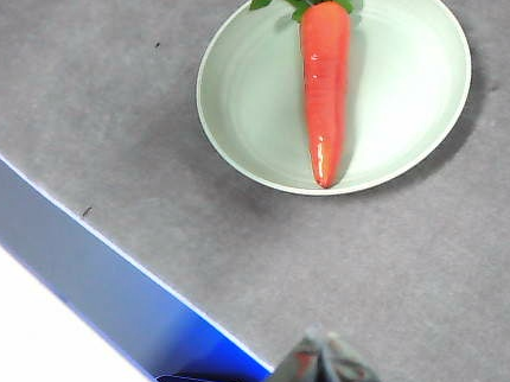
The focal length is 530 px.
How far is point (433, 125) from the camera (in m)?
0.372
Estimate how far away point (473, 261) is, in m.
0.345
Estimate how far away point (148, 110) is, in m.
0.426
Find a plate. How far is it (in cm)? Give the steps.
Pixel: (408, 50)
Opposite edges: (204, 128), (466, 44)
Size in the image = √((466 - 204)² + (128 - 44)²) = 275 px
Real size ≈ 19.5 cm
Distance = focal length × real size / size in the image = 530 × 19.5 / 275 = 37.6 cm
